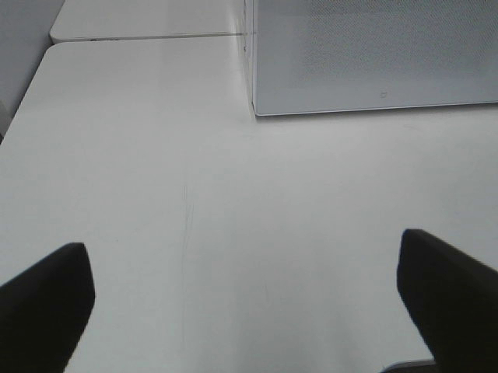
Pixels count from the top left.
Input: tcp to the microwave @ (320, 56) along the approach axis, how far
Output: 384 millimeters
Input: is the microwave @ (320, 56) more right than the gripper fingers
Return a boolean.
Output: true
